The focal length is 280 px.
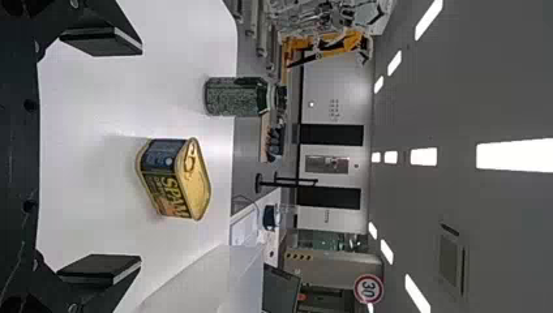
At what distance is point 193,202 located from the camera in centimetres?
31.5

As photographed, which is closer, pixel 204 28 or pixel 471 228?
pixel 204 28

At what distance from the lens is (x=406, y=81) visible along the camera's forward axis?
644.8 cm

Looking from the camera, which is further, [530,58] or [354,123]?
[354,123]

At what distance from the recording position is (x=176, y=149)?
285 mm

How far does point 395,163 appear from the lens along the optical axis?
7010 millimetres

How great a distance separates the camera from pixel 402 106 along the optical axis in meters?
6.67

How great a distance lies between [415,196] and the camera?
539.1cm

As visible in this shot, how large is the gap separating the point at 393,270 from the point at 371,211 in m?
3.72

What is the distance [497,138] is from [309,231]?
28.867ft

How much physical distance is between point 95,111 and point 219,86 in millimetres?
218

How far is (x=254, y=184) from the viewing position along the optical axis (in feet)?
14.56

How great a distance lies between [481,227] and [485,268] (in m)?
0.41

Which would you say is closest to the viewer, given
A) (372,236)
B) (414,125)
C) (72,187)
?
(72,187)

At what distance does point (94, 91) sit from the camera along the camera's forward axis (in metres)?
0.24

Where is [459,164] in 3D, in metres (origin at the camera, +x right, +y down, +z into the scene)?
(2.372, 0.123, 3.634)

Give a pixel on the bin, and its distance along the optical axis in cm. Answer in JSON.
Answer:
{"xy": [196, 284], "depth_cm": 36.1}

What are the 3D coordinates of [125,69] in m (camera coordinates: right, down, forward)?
(-0.152, -0.086, 0.282)
